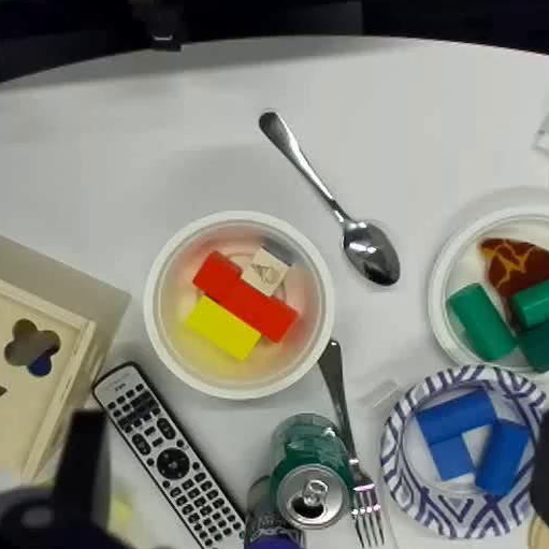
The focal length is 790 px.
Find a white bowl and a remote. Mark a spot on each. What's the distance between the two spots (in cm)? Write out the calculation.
White bowl: pixel (231, 233), depth ~ 66.3 cm
Remote: pixel (126, 394), depth ~ 71.6 cm
Difference in the image plane ~ 16.6 cm
Depth difference = 71.6 - 66.3 = 5.3 cm
Distance = sqrt(difference in the image plane**2 + depth difference**2) = sqrt(16.6**2 + 5.3**2) = 17.4 cm
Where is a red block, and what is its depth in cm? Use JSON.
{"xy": [221, 274], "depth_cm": 66.2}
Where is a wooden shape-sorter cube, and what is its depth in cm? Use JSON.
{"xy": [6, 324], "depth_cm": 59.6}
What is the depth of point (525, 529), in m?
0.710
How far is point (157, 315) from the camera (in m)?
0.672
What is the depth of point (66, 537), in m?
0.110
